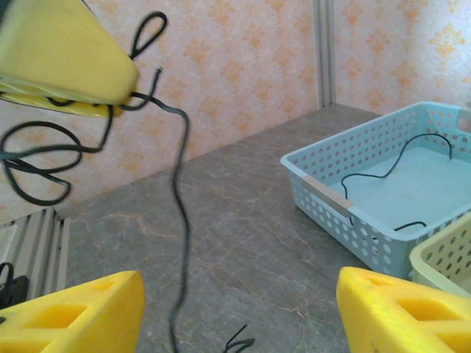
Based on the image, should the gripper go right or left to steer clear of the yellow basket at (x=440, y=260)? left
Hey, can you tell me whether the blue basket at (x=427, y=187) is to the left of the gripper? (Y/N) N.
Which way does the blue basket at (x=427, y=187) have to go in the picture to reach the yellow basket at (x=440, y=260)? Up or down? down
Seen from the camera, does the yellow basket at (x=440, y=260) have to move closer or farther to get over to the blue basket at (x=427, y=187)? farther
